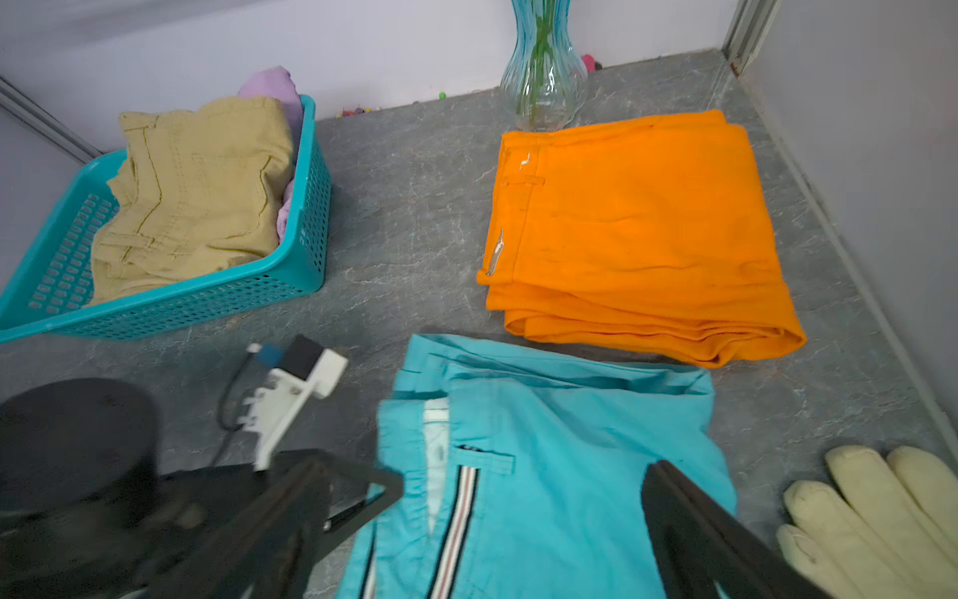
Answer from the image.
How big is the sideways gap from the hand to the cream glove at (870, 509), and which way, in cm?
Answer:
right by 28.3 cm
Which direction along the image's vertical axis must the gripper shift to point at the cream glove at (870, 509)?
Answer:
down
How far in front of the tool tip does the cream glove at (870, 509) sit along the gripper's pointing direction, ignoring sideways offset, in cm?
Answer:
9.5 cm
